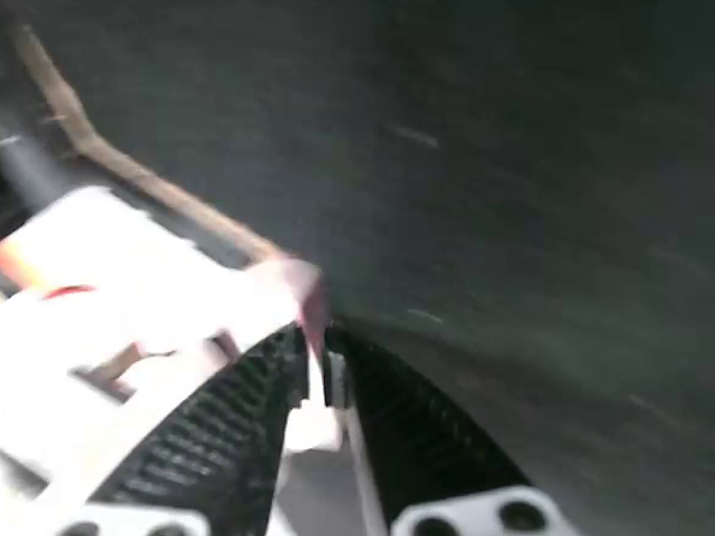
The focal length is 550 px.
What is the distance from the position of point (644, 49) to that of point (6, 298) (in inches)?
6.85

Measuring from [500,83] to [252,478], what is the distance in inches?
2.84

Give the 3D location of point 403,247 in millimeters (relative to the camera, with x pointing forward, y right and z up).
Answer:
(103, 9, 4)

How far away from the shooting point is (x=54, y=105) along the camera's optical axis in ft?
0.439

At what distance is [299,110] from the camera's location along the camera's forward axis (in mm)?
94

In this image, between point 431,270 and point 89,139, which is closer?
point 431,270

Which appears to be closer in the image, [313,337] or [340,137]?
[340,137]

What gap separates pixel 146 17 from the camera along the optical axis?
0.097 metres

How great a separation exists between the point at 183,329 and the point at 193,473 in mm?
63

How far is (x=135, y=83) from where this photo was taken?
111 mm

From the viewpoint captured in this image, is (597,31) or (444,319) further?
(444,319)

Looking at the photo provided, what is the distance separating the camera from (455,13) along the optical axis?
0.070 meters

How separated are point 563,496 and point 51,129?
157 mm

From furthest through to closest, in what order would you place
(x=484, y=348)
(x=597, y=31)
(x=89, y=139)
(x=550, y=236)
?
1. (x=89, y=139)
2. (x=484, y=348)
3. (x=550, y=236)
4. (x=597, y=31)

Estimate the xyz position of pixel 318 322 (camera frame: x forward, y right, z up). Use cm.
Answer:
(12.8, -0.9, -1.3)

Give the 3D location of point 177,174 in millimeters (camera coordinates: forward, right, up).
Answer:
(126, -42, 22)

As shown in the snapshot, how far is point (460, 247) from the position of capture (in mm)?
96

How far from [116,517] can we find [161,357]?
3.32 inches

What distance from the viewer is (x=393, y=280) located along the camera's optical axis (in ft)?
0.364

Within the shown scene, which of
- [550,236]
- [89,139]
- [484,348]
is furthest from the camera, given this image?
[89,139]

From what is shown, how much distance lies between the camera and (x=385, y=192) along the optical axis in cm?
9.6

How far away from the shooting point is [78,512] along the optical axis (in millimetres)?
76

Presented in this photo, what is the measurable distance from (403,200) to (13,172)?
13.2cm
